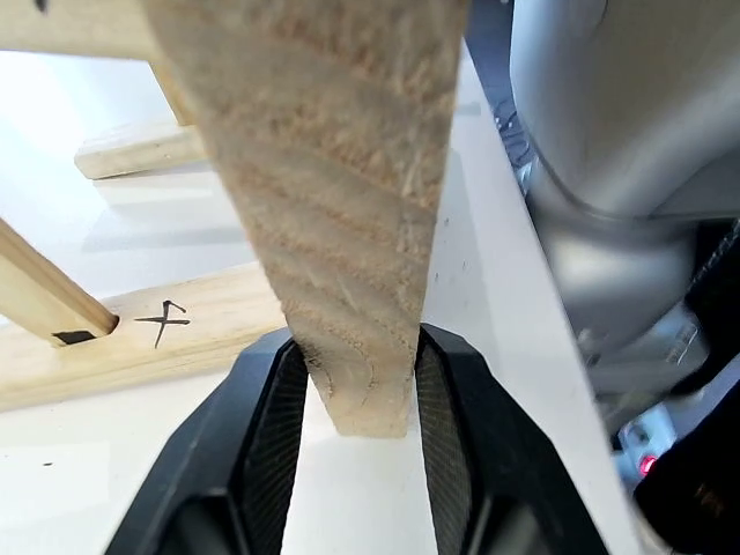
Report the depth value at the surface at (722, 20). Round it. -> 8 cm
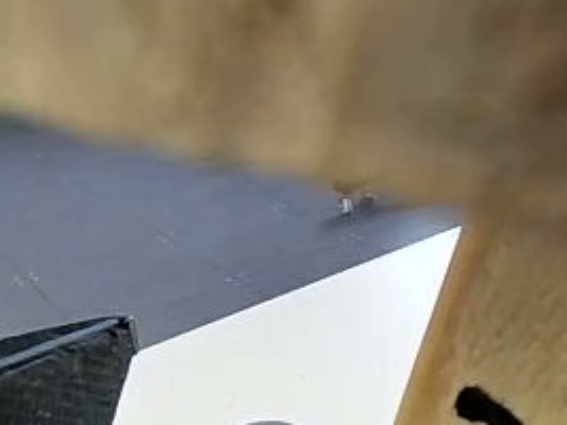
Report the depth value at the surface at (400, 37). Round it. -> 5 cm
